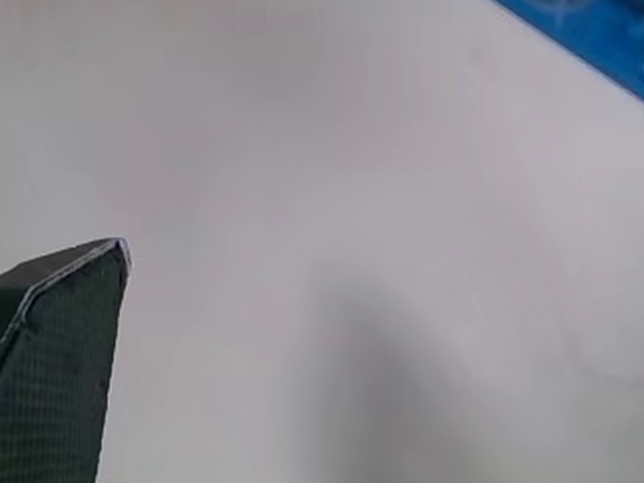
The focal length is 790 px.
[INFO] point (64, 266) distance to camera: 0.081 m.
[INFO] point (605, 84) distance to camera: 0.239 m.
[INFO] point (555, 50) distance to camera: 0.251 m.
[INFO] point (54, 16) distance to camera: 0.280 m.
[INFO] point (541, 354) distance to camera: 0.175 m.
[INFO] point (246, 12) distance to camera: 0.275 m.
